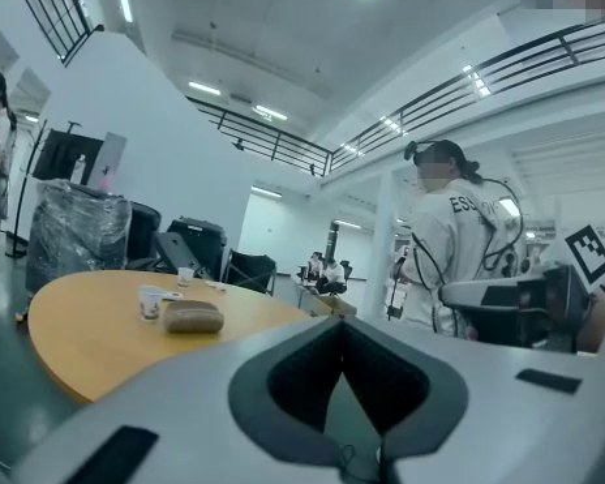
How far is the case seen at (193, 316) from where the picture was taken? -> The distance from the camera to the case seen at (193, 316) is 0.51 metres.
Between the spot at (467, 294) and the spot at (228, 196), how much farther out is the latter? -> The extra depth of the spot at (228, 196) over the spot at (467, 294) is 2.56 metres.
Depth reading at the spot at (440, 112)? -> The distance from the camera to the spot at (440, 112) is 2.39 metres.
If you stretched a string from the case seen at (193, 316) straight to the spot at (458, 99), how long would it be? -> The segment joining the case seen at (193, 316) and the spot at (458, 99) has a length of 3.83 metres.
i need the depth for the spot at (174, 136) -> The depth at the spot at (174, 136) is 2.31 metres.
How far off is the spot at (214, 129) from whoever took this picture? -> In this image, the depth of the spot at (214, 129) is roughly 2.54 metres.
